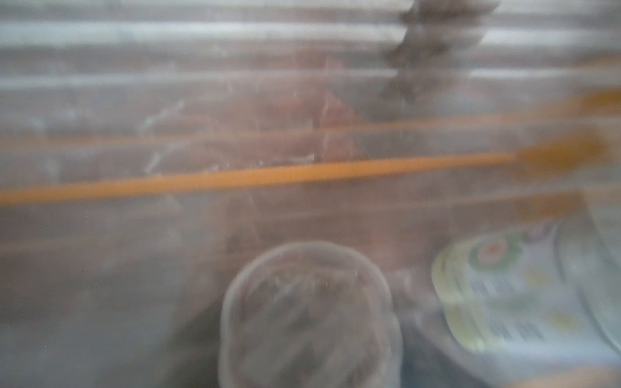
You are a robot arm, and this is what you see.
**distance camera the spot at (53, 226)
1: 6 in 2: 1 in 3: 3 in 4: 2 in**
1

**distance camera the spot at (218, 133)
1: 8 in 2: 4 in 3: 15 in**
1

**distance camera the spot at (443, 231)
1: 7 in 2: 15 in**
1

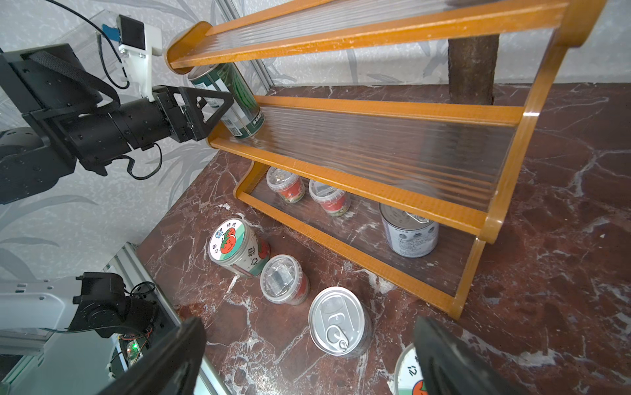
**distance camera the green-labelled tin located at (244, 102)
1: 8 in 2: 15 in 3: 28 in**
2

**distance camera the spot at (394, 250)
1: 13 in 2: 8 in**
1

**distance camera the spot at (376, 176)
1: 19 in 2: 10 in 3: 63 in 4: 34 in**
2

